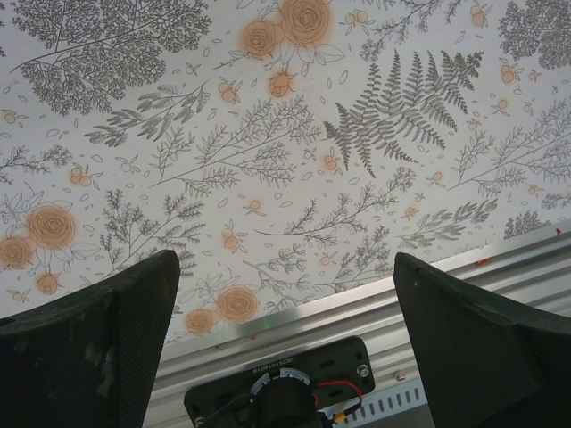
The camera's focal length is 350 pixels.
Question: Depth-wise, which is further back, the spot at (82,329) or the spot at (430,302)?
Answer: the spot at (430,302)

Question: What's the depth to the spot at (516,79)?
Answer: 32.2 centimeters

Question: Which object lies further away from the lens, the spot at (569,182) or the spot at (53,209)?
Answer: the spot at (569,182)

Question: What distance separates the spot at (411,68) from the camera?
Answer: 30.8 centimeters

Question: Find out if the spot at (194,174) is farther than 20 centimeters from the camera
Return a boolean.
Answer: true

